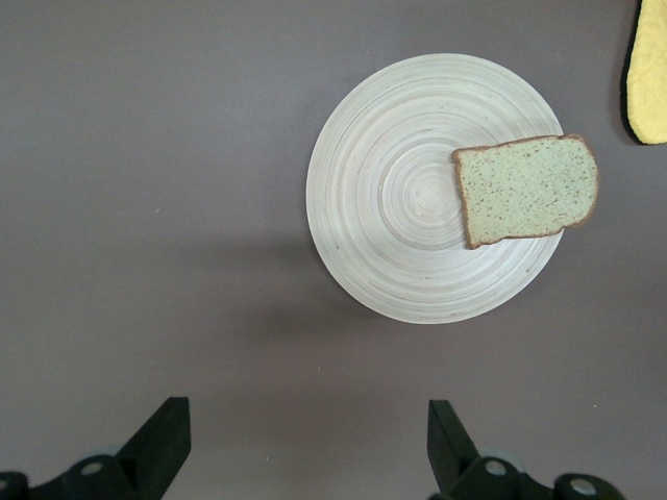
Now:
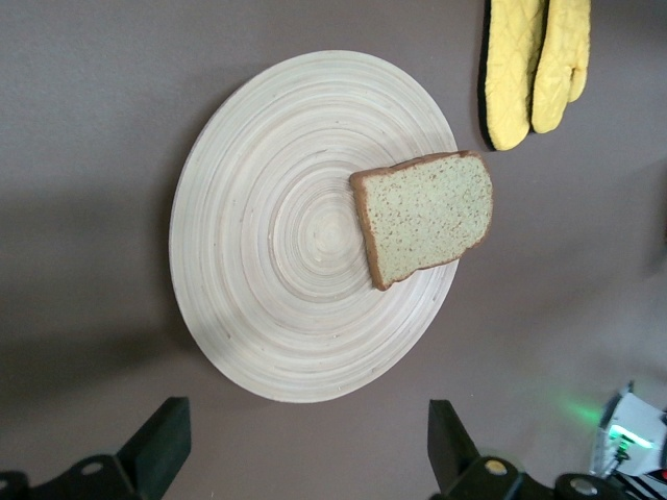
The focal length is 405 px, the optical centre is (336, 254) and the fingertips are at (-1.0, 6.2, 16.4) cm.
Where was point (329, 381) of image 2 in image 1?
[411, 309]
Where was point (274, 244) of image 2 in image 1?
[383, 194]
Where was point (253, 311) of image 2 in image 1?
[359, 237]
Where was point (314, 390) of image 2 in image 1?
[396, 310]
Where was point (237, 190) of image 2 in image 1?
[357, 150]
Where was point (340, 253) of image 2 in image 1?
[438, 212]
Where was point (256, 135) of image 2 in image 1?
[374, 114]
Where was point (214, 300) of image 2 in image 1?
[331, 221]
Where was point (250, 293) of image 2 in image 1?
[359, 224]
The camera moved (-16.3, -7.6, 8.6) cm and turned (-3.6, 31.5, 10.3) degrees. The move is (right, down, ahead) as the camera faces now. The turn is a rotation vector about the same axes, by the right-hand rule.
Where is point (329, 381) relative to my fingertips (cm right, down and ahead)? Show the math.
Match in image 1: (411, 309)
Lens distortion: small
Corrected for the turn = (411, 309) rotated by (3.6, -31.5, -10.3) degrees = (189, 291)
Disparity in x = 189 − 329 = -140 px
Pixels from centre = 189 − 336 = -147 px
Depth = (focal length × move right − pixels from centre × move ahead) ÷ disparity = (405 × (-16.3) − (-147) × 8.6) ÷ (-140) = (-6601.5 − (-1264.2)) ÷ (-140) = -5337.3 ÷ (-140) = 38.1 cm
Right of the camera = (x − centre x) × depth ÷ focal length = (329 − 336) × 38.1 ÷ 405 = -0.7 cm
Down from the camera = (y − centre y) × depth ÷ focal length = (381 − 254) × 38.1 ÷ 405 = 11.9 cm
From the fingertips = (right, down, depth) − fingertips = (-0.7, 11.9, 38.1) − (-1.0, 6.2, 16.4) = (0.3, 5.7, 21.7) cm
Between the fingers? no
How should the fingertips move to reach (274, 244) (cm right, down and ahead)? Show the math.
Match in image 1: (383, 194)
Lens distortion: small
Corrected for the turn = (383, 194) rotated by (3.6, -31.5, -10.3) degrees = (132, 173)
Disparity in x = 132 − 274 = -142 px
Pixels from centre = 132 − 336 = -204 px
Depth = (focal length × move right − pixels from centre × move ahead) ÷ disparity = (405 × (-16.3) − (-204) × 8.6) ÷ (-142) = (-6601.5 − (-1754.4)) ÷ (-142) = -4847.1 ÷ (-142) = 34.1 cm
Right of the camera = (x − centre x) × depth ÷ focal length = (274 − 336) × 34.1 ÷ 405 = -5.2 cm
Down from the camera = (y − centre y) × depth ÷ focal length = (244 − 254) × 34.1 ÷ 405 = -0.8 cm
From the fingertips = (right, down, depth) − fingertips = (-5.2, -0.8, 34.1) − (-1.0, 6.2, 16.4) = (-4.2, -7.0, 17.7) cm
Between the fingers? no
